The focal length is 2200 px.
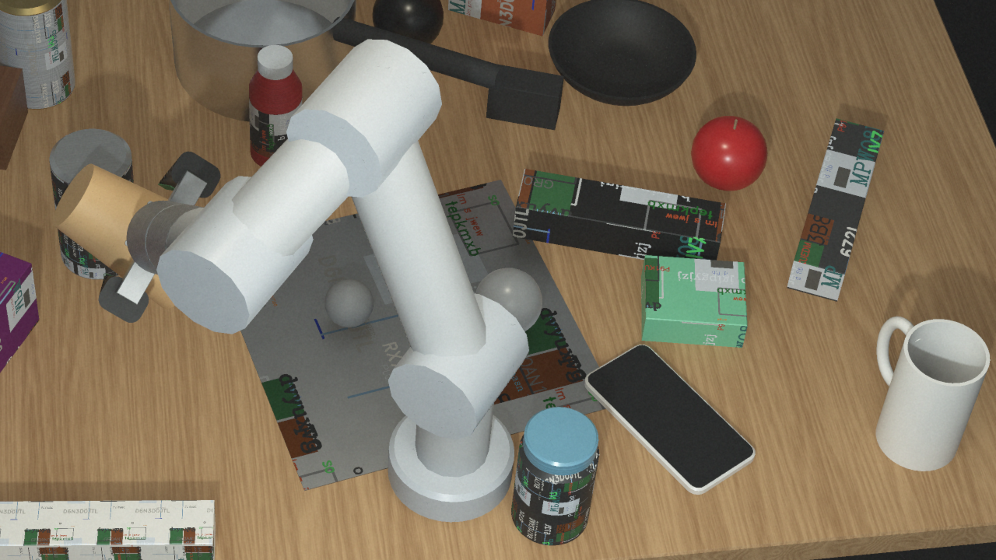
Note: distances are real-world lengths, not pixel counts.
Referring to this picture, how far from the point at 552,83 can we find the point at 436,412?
466 mm

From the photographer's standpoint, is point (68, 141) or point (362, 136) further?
point (68, 141)

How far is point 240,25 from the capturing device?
207.4cm

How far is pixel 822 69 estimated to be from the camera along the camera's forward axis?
82.46 inches

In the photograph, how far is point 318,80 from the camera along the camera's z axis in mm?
1983

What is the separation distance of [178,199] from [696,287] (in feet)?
1.49

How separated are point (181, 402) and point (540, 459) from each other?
32.4cm

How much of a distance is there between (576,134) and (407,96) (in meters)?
0.54

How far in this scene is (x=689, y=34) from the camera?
206.1 cm

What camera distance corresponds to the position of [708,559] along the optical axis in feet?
5.68

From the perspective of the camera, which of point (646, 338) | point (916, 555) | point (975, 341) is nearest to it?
point (975, 341)

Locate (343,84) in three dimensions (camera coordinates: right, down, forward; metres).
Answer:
(-0.104, -0.132, 1.482)

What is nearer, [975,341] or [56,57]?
[975,341]

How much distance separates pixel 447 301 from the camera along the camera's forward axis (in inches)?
62.24

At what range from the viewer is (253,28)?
2.07 meters

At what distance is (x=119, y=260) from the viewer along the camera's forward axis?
173.2 centimetres

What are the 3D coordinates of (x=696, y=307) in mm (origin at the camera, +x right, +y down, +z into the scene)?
(167, 23, 1847)
